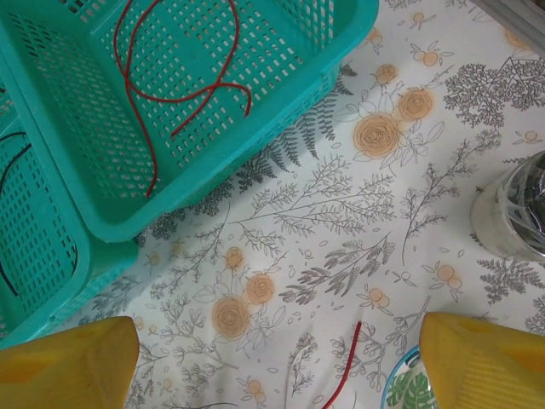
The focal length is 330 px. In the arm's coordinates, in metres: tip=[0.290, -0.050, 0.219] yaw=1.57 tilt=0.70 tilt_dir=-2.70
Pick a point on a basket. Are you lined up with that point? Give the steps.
Basket: pixel (55, 42)
Where the gripper would land if lowered straight down: (357, 285)
Gap right in the picture ≈ -0.305 m
Gap up in the picture ≈ 0.267 m
Picture right, in the arm's axes = (cos(yaw), sin(yaw)) = (cos(1.57), sin(1.57)) = (0.001, 1.000)
Picture up, in the arm's axes = (-sin(yaw), cos(yaw)) = (-1.000, 0.001)
Move = gap right * picture right + gap up * picture up = -0.305 * (0.001, 1.000) + 0.267 * (-1.000, 0.001) = (-0.267, -0.305) m
Target = tip + move = (0.290, -0.050) + (-0.267, -0.305) = (0.023, -0.355) m
Distance to move = sqrt((-0.267)^2 + (-0.305)^2) = 0.405 m
Lined up (within 0.02 m)? 0.405 >= 0.02, so no
